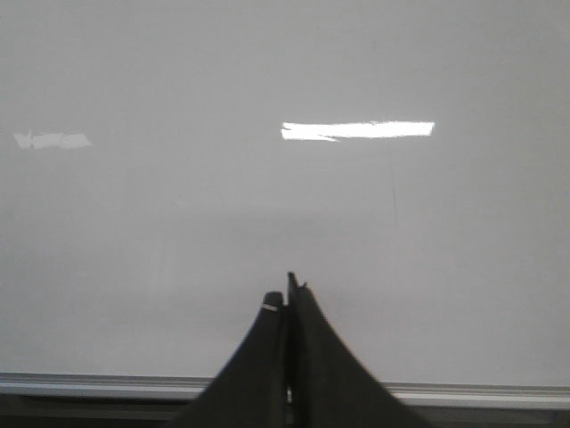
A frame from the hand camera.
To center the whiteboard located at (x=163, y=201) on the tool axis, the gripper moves 103 mm to the left and 54 mm down.
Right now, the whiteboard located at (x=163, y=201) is 268 mm from the gripper tips.
